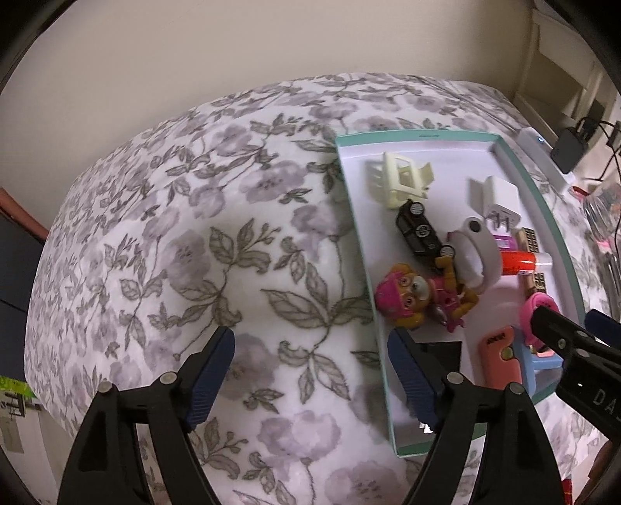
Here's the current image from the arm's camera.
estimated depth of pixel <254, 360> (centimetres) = 19
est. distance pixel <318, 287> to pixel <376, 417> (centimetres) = 12
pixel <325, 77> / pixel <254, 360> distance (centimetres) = 48
